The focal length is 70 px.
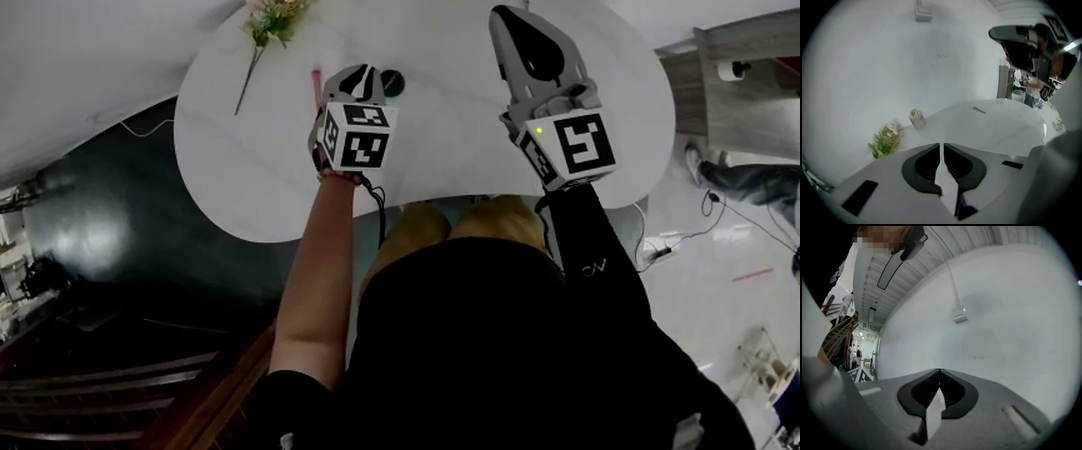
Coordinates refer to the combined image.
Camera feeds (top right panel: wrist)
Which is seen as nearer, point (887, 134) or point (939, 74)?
point (887, 134)

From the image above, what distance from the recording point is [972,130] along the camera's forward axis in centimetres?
25.3

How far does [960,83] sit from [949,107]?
0.603ft

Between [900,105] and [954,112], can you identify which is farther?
[954,112]

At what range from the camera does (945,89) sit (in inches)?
15.26

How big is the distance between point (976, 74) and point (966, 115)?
0.387 meters

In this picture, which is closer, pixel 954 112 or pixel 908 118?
pixel 908 118

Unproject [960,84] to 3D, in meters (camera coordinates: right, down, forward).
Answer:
(0.126, -0.188, 0.430)

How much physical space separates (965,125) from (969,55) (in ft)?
1.615

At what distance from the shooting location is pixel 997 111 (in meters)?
0.316

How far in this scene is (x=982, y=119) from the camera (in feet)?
0.959

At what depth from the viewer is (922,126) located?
1.054 feet

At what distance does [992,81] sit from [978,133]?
2.621 feet

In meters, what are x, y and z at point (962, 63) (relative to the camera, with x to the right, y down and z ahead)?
(0.136, -0.324, 0.372)

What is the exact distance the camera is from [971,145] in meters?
0.204

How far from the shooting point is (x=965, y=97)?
0.495 m

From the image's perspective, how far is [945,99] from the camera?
41.0cm

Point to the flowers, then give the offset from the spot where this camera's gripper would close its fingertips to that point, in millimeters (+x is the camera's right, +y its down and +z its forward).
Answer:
(885,140), offset (-227, 60, 84)

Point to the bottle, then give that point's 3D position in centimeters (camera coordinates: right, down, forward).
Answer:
(916,118), at (-11.6, 3.1, 29.3)
